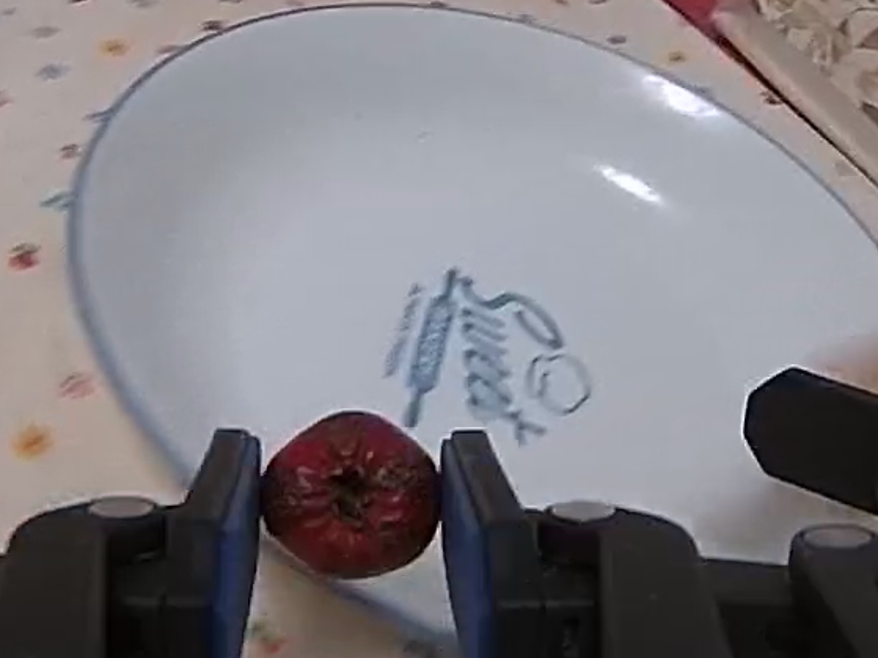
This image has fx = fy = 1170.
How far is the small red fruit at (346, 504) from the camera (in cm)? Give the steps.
True size: about 2.0 cm
Edge pixels: (296, 555), (412, 439)
Size in pixels = sqrt((412 - 296)^2 + (555 - 439)^2) = 164 px
Depth = focal length * true size / size in pixels = 1170 * 2.0 / 164 = 14.3 cm
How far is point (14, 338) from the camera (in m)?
0.254
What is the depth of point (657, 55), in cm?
41.9
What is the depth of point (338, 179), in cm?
30.7
